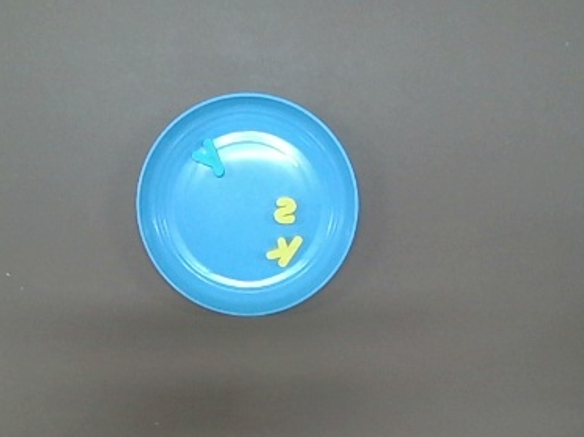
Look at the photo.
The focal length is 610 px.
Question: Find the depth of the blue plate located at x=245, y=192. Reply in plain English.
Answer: From the lens, the blue plate located at x=245, y=192 is about 21.8 inches away.

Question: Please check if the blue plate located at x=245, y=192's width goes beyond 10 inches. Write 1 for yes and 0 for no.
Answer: 0

